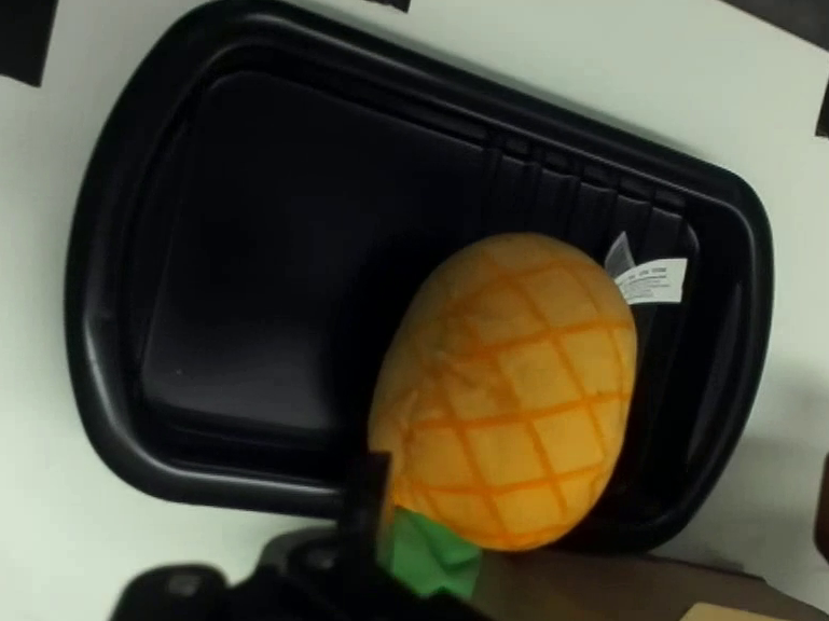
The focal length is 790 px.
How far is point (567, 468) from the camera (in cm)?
22.7
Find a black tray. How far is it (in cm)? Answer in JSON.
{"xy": [309, 160], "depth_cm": 26.7}
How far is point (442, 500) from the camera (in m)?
0.23
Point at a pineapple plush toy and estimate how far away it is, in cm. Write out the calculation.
Position in the image: (506, 375)
Edges: (445, 526), (576, 249)
Size in the image = √((576 - 445)² + (526 - 249)²) = 306 px
Physical size ≈ 9.2 cm
Distance = focal length · physical size / size in the image = 790 · 9.2 / 306 = 23.8 cm
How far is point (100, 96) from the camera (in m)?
0.24
